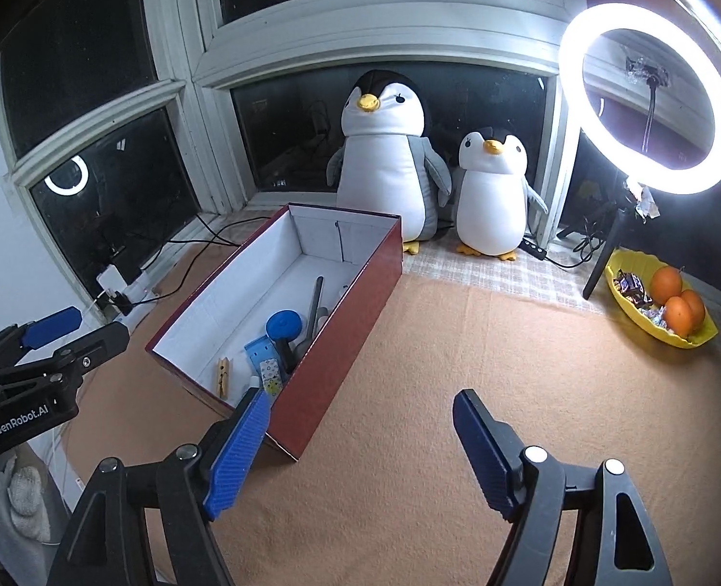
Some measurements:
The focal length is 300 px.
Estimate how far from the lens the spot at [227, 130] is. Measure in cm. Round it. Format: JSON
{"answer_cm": 56}
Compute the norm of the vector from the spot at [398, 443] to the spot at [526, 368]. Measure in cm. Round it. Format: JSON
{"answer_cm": 18}
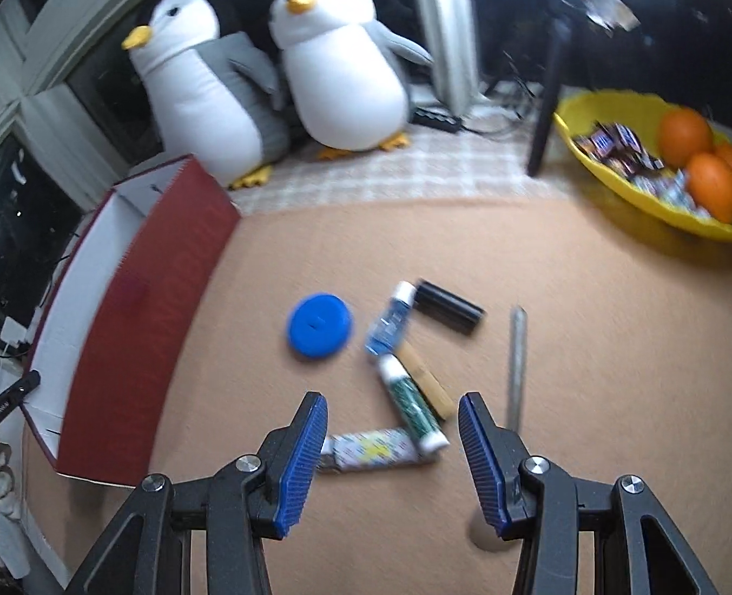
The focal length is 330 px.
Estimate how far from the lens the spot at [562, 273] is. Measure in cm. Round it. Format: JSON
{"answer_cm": 22}
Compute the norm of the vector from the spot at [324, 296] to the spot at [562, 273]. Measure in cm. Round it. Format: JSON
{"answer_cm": 19}
